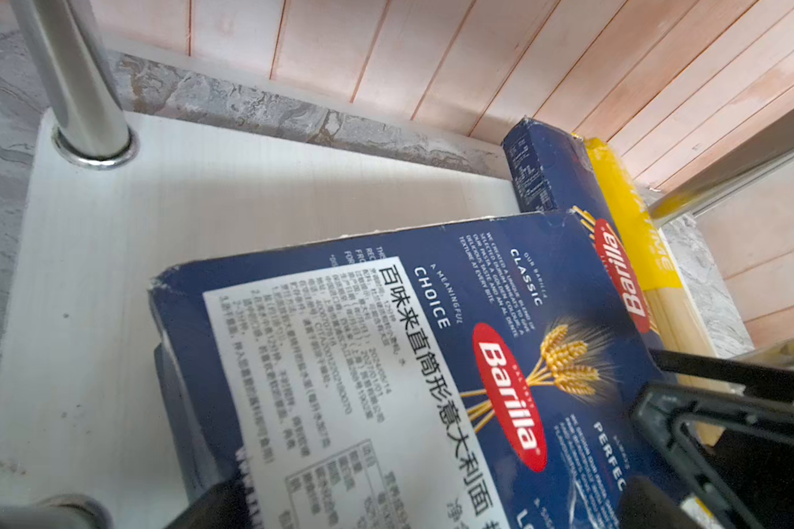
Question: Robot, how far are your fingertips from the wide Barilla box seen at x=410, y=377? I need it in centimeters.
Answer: Distance is 4.0 cm.

